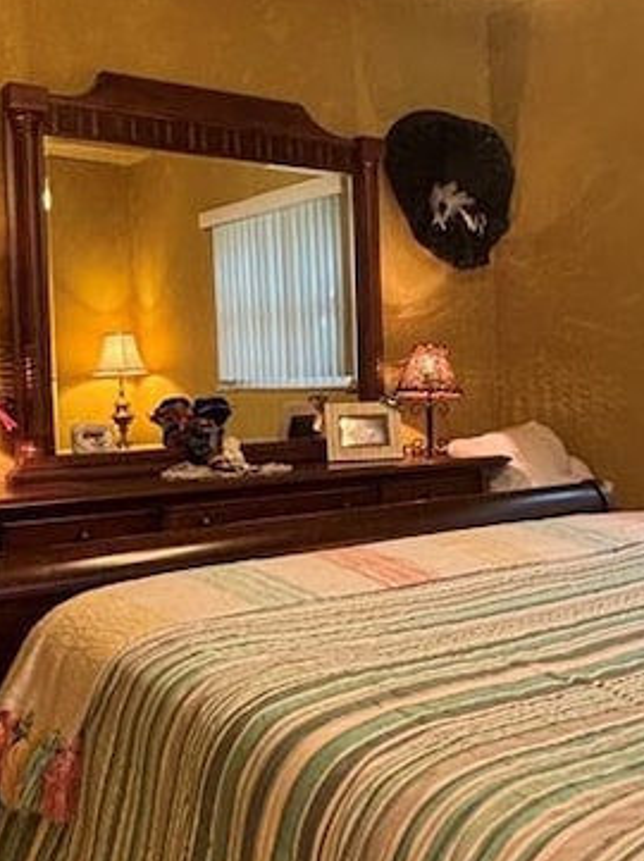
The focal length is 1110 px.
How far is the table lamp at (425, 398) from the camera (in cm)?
352.3
